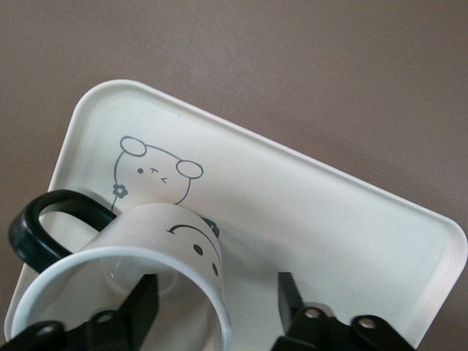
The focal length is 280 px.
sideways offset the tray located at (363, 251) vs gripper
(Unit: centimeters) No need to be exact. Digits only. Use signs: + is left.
-11
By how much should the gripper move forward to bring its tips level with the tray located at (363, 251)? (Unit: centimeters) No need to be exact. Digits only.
6
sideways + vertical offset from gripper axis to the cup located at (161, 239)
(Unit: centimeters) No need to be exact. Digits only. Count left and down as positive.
(+3, -4)
